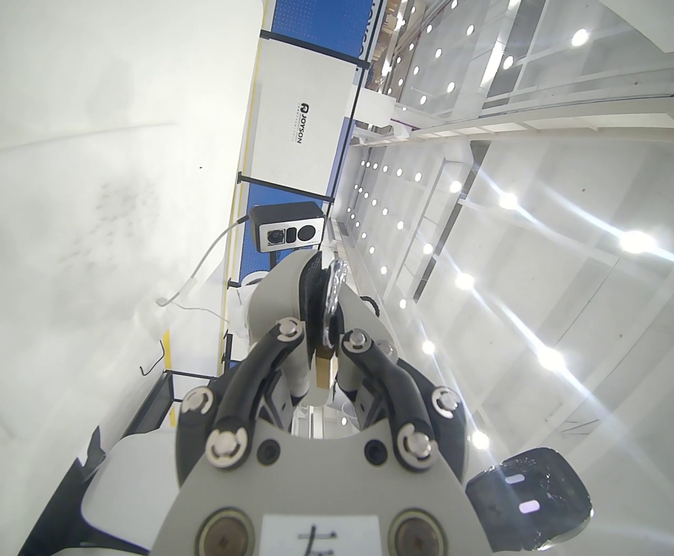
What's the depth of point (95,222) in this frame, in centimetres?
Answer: 20.8 centimetres.
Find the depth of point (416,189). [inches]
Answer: 334.8 inches.
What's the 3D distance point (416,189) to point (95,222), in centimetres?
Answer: 937.6 centimetres.
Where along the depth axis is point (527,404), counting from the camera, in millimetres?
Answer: 5326 millimetres.
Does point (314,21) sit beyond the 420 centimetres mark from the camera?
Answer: No.
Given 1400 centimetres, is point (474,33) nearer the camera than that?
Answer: Yes.
